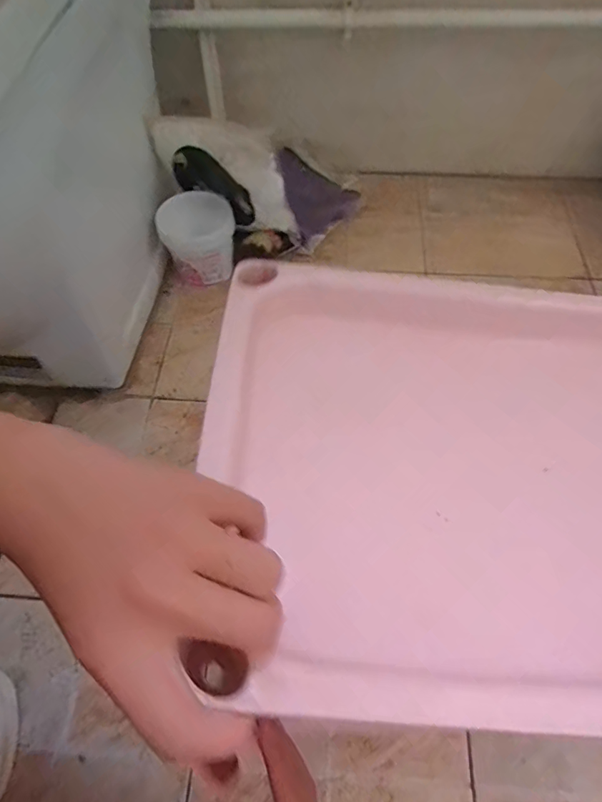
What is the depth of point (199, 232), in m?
0.743
